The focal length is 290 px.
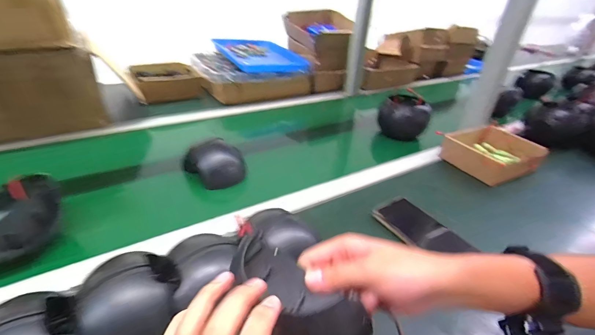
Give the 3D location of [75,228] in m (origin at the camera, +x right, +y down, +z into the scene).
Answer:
(-0.536, 0.147, 0.703)

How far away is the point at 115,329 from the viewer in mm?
281

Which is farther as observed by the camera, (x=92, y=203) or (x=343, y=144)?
(x=343, y=144)

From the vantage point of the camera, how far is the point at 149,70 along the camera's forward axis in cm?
95.5

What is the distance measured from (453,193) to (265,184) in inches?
29.97

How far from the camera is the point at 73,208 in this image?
70.1 centimetres

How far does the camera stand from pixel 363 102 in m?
1.130

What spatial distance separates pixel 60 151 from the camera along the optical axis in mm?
743

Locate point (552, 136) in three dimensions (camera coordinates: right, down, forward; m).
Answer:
(0.760, -0.093, 0.872)

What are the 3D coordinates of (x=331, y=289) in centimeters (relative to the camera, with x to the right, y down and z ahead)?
(2.5, 9.2, 21.8)

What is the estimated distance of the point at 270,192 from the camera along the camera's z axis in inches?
48.31

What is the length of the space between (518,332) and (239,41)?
3.725ft

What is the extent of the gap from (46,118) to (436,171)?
2.878 ft

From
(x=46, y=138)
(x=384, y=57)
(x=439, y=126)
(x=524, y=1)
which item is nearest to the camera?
(x=524, y=1)

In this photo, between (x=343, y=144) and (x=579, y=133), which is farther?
(x=343, y=144)

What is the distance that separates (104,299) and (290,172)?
956 millimetres

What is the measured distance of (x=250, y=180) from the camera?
118.9 centimetres

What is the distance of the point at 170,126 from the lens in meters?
0.892

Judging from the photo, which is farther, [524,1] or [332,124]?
[332,124]

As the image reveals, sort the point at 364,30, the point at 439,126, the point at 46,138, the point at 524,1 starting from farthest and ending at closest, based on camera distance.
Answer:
the point at 439,126
the point at 364,30
the point at 46,138
the point at 524,1

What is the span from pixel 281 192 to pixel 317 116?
0.355 meters

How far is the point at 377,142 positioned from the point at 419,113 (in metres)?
0.143

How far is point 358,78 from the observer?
106.3 centimetres
